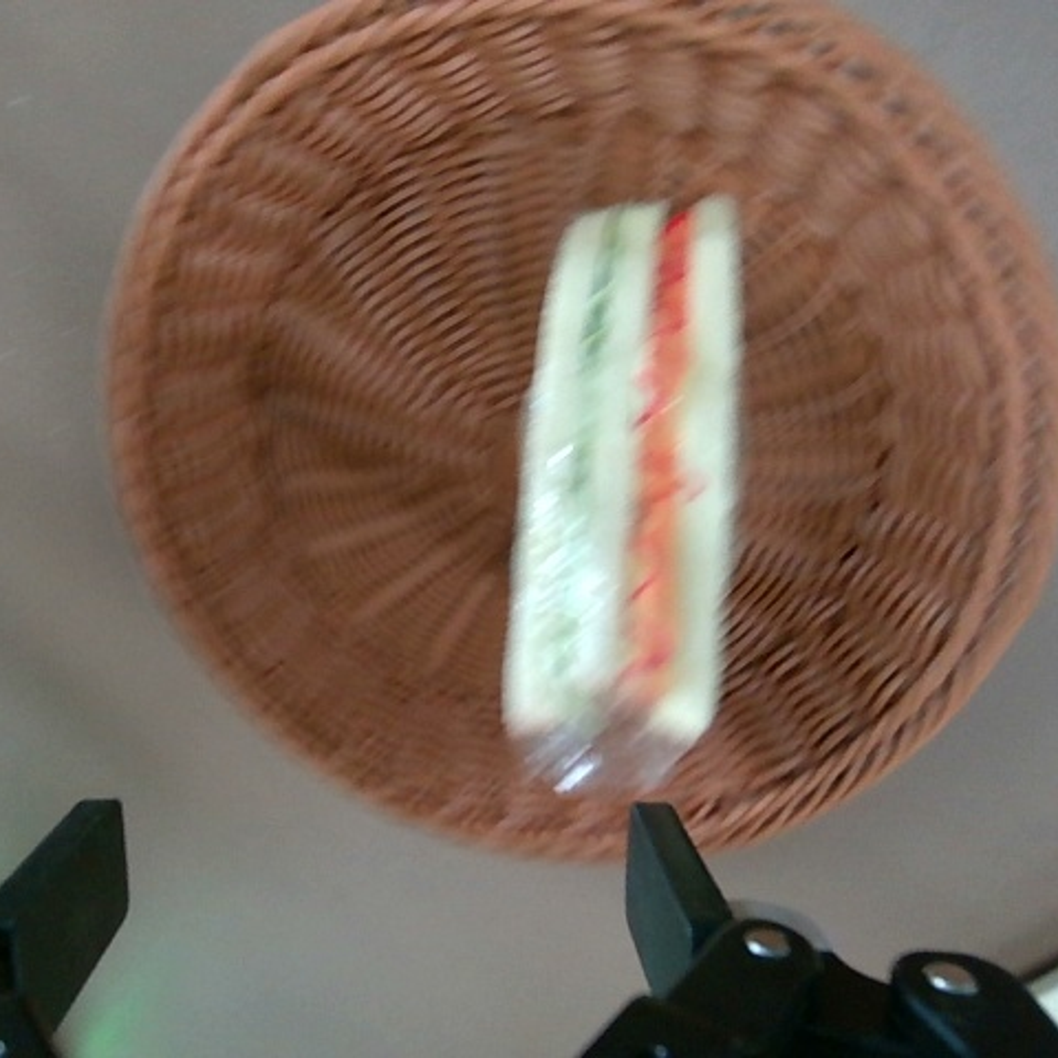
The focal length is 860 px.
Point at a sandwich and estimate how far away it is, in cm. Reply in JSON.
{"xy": [629, 474], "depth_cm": 21.4}
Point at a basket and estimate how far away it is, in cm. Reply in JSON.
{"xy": [307, 397], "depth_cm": 31.5}
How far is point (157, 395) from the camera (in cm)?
29.4
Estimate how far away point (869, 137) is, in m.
0.207
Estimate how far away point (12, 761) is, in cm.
46.5
